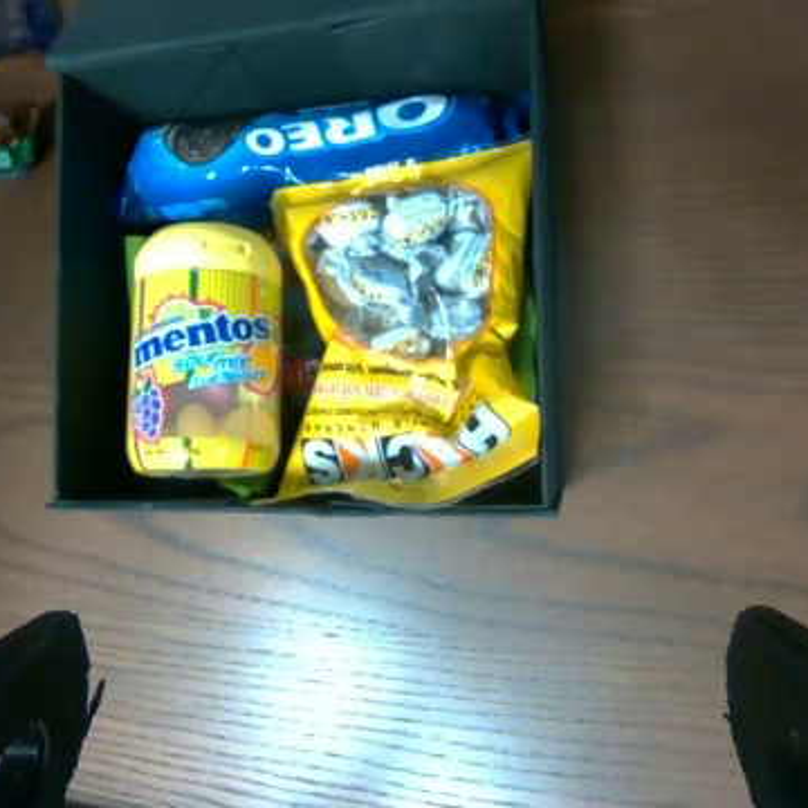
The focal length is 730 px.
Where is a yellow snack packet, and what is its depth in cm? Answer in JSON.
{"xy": [400, 234], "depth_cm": 28.0}
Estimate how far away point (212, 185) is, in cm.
31.8
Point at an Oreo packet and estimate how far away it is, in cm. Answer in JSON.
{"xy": [207, 171], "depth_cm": 31.7}
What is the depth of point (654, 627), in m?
0.306
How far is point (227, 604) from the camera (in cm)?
35.4
